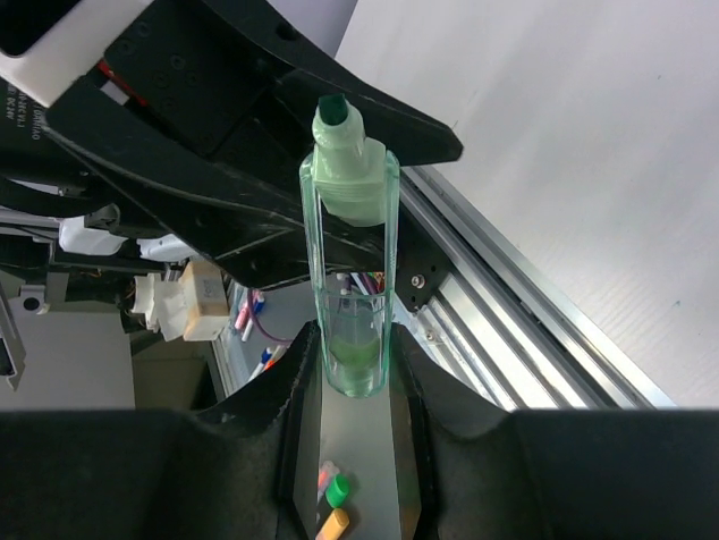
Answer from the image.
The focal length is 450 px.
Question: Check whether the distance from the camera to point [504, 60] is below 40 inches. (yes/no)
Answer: Yes.

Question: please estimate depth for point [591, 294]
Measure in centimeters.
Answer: It's 31.0 centimeters away.

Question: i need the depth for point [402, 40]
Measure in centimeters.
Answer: Depth: 50.8 centimeters.

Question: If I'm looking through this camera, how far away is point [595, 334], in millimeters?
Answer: 306 millimeters from the camera.

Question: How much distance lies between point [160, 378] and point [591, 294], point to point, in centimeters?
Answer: I get 285.1 centimeters.

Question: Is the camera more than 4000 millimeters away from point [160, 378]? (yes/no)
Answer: No.

